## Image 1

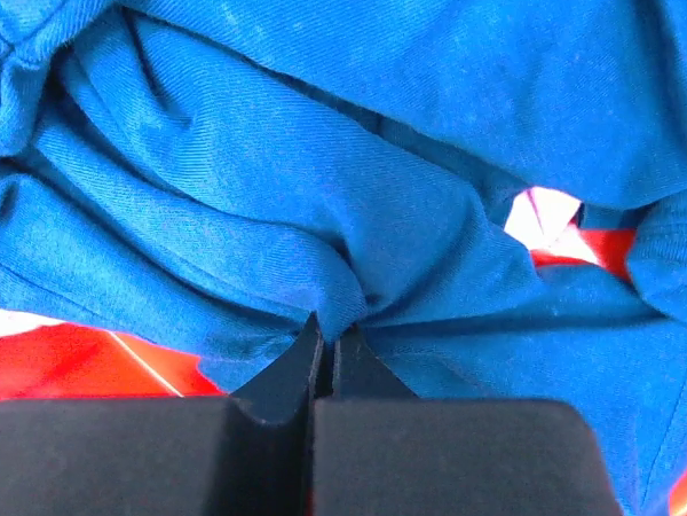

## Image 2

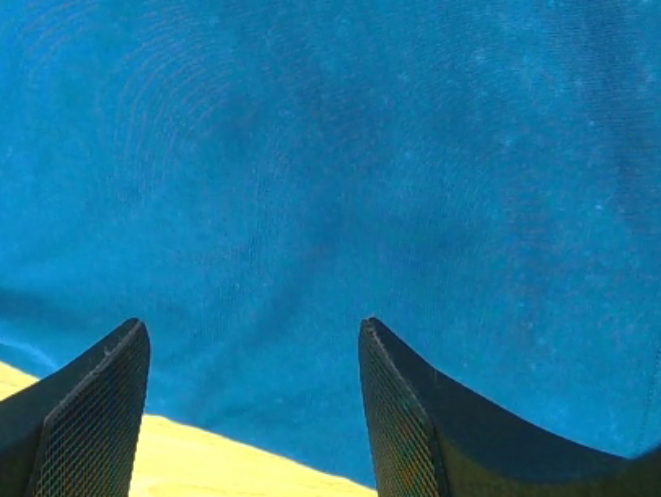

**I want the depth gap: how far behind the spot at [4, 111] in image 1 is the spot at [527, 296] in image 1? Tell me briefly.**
The gap is 2.7 cm.

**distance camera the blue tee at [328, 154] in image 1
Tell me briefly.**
About 11.3 cm from the camera.

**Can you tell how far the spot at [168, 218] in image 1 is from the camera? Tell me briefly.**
12.2 cm, roughly.

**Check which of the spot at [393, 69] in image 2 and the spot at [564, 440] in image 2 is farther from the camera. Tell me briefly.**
It's the spot at [393, 69] in image 2.

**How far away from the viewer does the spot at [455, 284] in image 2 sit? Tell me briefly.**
Maybe 23.3 cm.

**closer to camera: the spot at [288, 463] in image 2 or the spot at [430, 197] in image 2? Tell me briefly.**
That would be the spot at [430, 197] in image 2.

